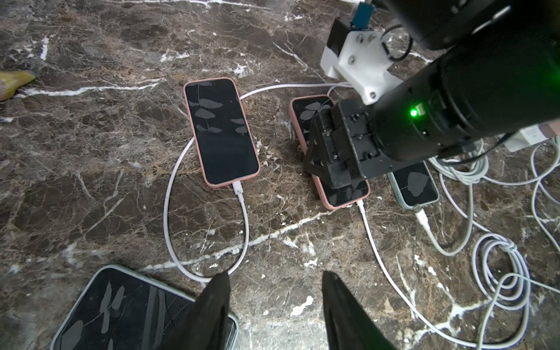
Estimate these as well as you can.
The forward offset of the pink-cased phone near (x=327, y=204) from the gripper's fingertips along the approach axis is 152 millimeters.
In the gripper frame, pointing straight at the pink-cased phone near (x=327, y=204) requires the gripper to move down.
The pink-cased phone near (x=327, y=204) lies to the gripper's right.
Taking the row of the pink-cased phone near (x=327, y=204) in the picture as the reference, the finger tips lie below it.
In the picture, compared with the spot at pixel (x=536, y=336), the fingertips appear higher.
